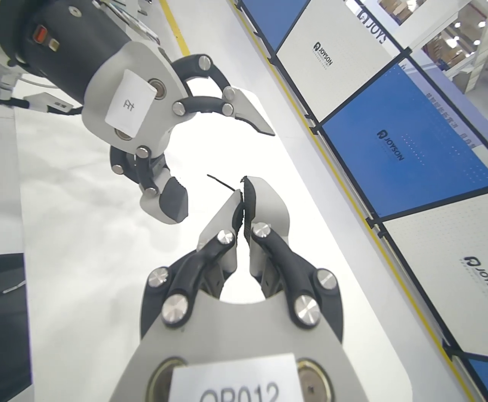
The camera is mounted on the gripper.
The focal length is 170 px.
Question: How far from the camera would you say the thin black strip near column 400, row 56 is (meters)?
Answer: 1.582

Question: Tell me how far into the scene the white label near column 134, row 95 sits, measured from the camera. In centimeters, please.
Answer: 11.1

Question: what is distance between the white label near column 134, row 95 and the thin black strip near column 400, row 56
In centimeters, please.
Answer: 239.8

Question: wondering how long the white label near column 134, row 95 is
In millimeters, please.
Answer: 37

